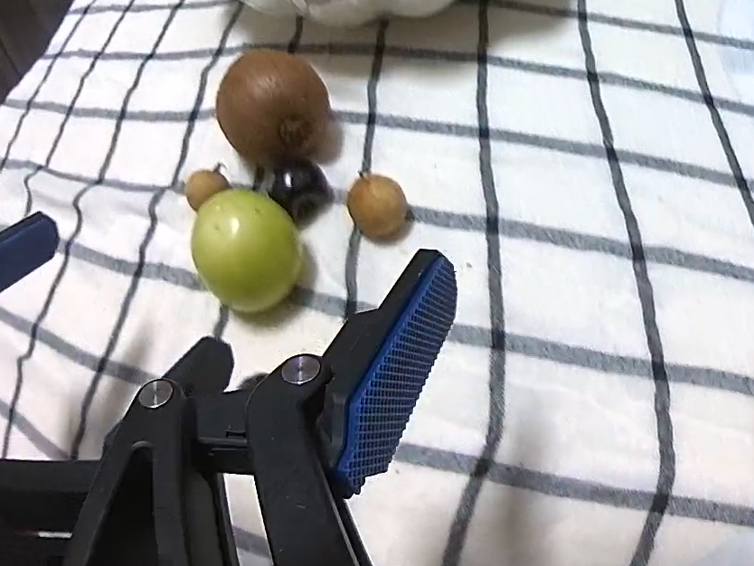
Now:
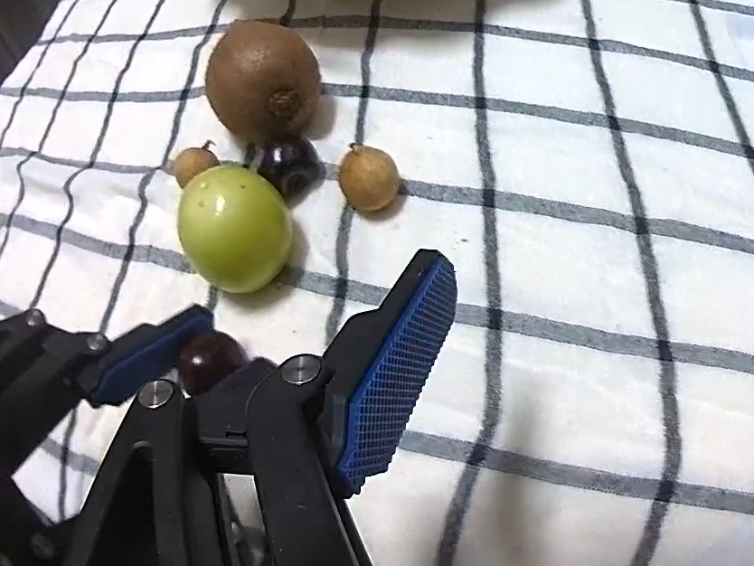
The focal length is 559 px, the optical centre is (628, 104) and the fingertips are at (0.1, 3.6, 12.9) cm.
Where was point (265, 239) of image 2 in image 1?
[277, 261]
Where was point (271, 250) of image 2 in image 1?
[283, 272]
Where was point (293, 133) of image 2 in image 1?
[303, 158]
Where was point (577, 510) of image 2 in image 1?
[575, 521]
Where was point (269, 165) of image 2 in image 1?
[280, 190]
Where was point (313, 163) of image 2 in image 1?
[322, 188]
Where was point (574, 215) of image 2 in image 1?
[574, 242]
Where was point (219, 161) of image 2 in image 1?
[229, 183]
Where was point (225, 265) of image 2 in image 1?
[238, 285]
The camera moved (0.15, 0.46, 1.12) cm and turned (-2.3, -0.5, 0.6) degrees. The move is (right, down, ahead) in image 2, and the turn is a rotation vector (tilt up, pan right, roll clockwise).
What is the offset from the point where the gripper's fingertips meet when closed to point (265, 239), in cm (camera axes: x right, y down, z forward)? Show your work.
Match in image 1: (277, 261)
Lens distortion: too large to triangulate
Depth by eye ≈ 16.5 cm
Right of the camera ≈ -13.0 cm
Down from the camera ≈ 4.8 cm
From the fingertips = (right, down, depth) - fingertips = (-13.0, 4.8, 16.5) - (0.1, 3.6, 12.9) = (-13.1, 1.2, 3.6) cm
Is that point where the fingertips would close? no
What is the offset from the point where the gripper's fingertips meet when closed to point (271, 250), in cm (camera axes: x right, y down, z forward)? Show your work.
Match in image 1: (283, 272)
Lens distortion: too large to triangulate
Depth by eye ≈ 16.8 cm
Right of the camera ≈ -13.0 cm
Down from the camera ≈ 5.3 cm
From the fingertips = (right, down, depth) - fingertips = (-13.0, 5.3, 16.8) - (0.1, 3.6, 12.9) = (-13.1, 1.7, 3.9) cm
Is that point where the fingertips would close? no
